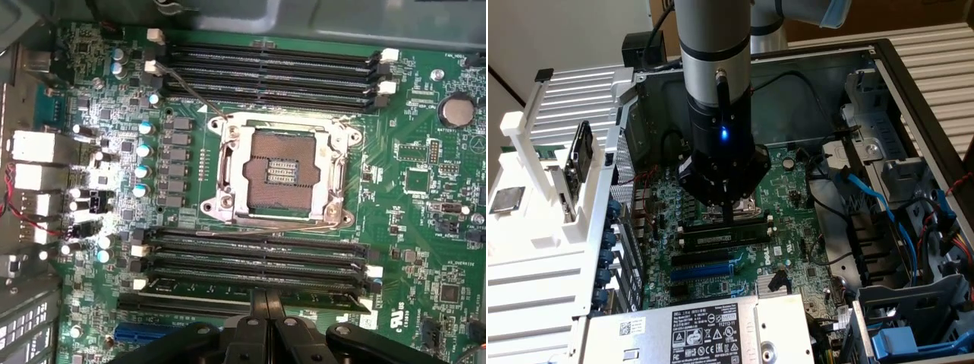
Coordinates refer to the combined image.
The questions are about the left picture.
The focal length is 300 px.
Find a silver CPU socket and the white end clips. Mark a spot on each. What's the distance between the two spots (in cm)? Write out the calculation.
Silver CPU socket: at (280, 172), depth ≈ 20.3 cm
White end clips: at (373, 270), depth ≈ 18.6 cm
Offset in the image plane ≈ 8.4 cm
Depth offset = 20.3 - 18.6 = 1.7 cm
Straight-line distance = √(offset in the image plane² + depth offset²) = √(8.4² + 1.7²) = 8.6 cm
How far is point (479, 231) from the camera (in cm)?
19.8
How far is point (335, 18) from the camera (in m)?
0.180
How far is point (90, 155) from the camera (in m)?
0.201
